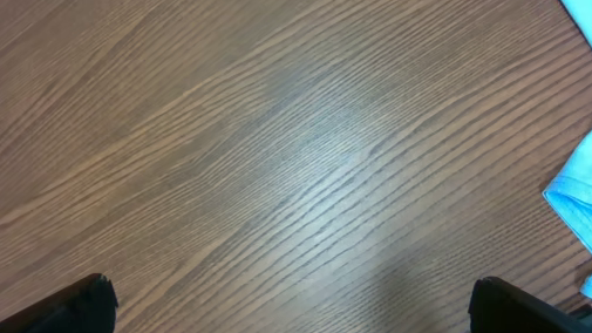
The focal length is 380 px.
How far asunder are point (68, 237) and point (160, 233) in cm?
12.0

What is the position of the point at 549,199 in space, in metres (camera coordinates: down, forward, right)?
(0.028, 0.324, 0.216)

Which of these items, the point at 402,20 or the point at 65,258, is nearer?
the point at 402,20

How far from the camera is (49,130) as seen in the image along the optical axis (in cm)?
46.4

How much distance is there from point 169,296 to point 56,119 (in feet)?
0.863

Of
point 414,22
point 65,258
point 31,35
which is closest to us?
point 414,22

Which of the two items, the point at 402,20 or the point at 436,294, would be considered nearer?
the point at 436,294

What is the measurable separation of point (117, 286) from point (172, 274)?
6.8 centimetres

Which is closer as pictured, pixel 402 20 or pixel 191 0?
pixel 402 20

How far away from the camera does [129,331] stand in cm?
40.2

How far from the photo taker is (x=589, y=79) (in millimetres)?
330

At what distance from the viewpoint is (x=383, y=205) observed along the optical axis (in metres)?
0.358

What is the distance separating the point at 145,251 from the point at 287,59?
25.7cm

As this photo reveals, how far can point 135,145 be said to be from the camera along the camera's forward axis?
17.00 inches

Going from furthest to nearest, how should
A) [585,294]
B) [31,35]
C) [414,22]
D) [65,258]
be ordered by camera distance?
1. [31,35]
2. [65,258]
3. [414,22]
4. [585,294]

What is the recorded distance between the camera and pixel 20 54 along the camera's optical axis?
0.494 m

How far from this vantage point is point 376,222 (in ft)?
1.173

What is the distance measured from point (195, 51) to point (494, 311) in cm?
41.4

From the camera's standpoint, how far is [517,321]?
0.077 m

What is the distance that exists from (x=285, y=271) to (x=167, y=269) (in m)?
0.130

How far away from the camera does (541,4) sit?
1.141ft

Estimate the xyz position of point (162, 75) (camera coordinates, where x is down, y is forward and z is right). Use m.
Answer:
(-0.106, 0.436, -0.155)

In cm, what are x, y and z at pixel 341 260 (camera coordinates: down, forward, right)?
(8.9, 36.1, 4.3)
